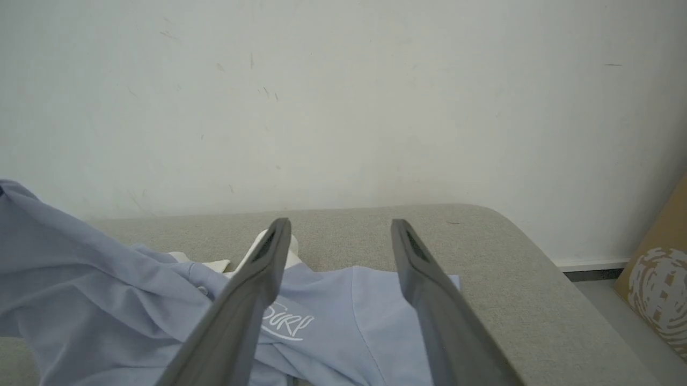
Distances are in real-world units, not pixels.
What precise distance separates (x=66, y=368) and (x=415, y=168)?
58.7cm

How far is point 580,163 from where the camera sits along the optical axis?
0.576 metres

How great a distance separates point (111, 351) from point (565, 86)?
77.7 centimetres

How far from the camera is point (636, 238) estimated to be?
0.670 metres

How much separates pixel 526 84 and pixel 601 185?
33.8cm

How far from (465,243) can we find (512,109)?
1.056ft

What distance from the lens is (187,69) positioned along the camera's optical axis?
1.655 ft

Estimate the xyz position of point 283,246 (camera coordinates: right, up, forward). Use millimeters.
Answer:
(-21, -20, 98)

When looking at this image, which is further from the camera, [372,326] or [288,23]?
[288,23]

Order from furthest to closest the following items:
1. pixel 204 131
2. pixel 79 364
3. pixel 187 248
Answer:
pixel 204 131 → pixel 187 248 → pixel 79 364

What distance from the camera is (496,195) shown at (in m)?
0.621

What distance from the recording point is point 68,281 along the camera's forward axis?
22.0 centimetres

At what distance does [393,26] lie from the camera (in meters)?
0.460

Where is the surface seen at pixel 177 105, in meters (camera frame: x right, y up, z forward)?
(-0.333, 0.177, 0.539)

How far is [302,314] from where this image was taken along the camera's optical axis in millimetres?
258

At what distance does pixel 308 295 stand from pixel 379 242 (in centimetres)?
14.5

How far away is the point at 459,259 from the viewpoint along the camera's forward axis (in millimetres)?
358

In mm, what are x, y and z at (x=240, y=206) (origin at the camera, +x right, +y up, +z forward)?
(-248, -37, 656)

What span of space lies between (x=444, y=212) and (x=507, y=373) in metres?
0.457

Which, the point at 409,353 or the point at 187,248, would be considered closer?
the point at 409,353

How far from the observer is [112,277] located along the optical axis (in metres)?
0.237

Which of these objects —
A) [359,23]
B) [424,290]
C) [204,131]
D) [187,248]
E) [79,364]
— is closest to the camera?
[424,290]

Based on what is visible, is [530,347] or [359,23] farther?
[359,23]
